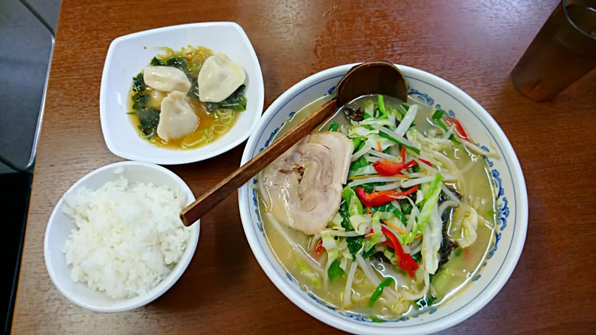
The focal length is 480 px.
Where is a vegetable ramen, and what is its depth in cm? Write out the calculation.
Position in the image: (380, 207)
Edges: (259, 203), (494, 211)
Size in pixels = √((494 − 259)² + (211 − 203)²) = 235 px
Real size ≈ 17.0 cm
Depth = focal length × real size / size in pixels = 480 × 17.0 / 235 = 34.7 cm
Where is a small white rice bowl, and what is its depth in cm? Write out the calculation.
Position in the image: (120, 236)
Edges: (63, 293), (179, 178)
Size in pixels = √((179 − 63)² + (293 − 178)²) = 163 px
Real size ≈ 11.7 cm
Depth = focal length × real size / size in pixels = 480 × 11.7 / 163 = 34.5 cm
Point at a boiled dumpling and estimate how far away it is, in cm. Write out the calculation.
Position in the image: (219, 78)
Edges: (201, 100), (233, 61)
Size in pixels = √((233 − 201)² + (100 − 61)²) = 50 px
Real size ≈ 4.7 cm
Depth = focal length × real size / size in pixels = 480 × 4.7 / 50 = 45.1 cm
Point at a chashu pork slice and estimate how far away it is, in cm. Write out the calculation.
Position in the image: (309, 181)
Edges: (284, 223), (338, 133)
Size in pixels = √((338 − 284)² + (223 − 133)²) = 105 px
Real size ≈ 7.8 cm
Depth = focal length × real size / size in pixels = 480 × 7.8 / 105 = 35.7 cm
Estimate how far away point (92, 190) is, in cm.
36.5
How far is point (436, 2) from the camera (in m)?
0.460
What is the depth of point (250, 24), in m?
0.459
